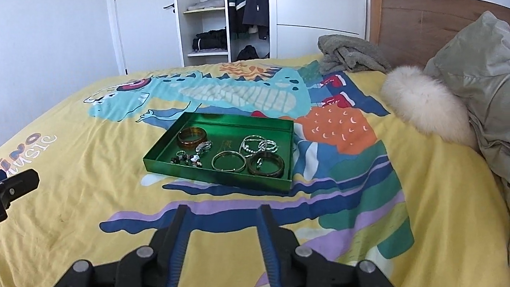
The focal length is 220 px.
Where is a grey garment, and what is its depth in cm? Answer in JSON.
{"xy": [345, 53], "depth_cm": 69.9}
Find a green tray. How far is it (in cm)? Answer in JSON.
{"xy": [226, 131], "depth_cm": 56.7}
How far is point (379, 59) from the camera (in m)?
0.67
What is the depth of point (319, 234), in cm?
29.7
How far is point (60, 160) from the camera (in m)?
0.52
